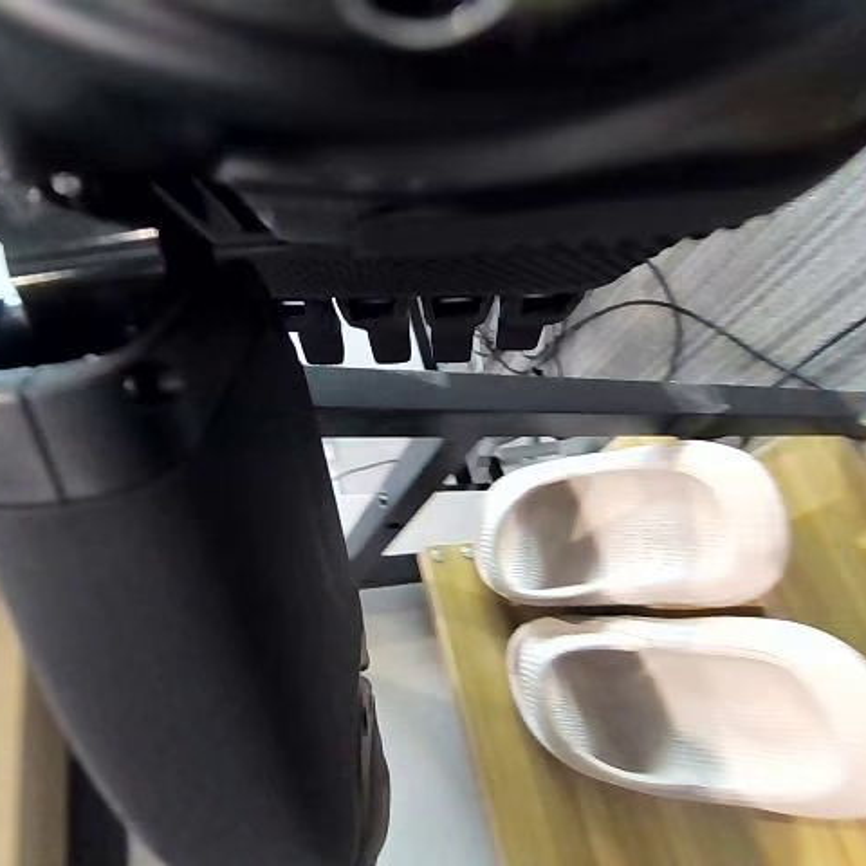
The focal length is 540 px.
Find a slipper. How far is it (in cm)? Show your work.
Location: (706, 675)
Edges: (697, 799), (720, 617)
Size in pixels = √((720 - 697)² + (799 - 617)²) = 183 px
Real size ≈ 10.0 cm
Distance from the camera = focal length × real size / size in pixels = 540 × 10.0 / 183 = 29.5 cm
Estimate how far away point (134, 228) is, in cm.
4.8
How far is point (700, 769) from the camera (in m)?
0.285
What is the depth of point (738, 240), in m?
0.746
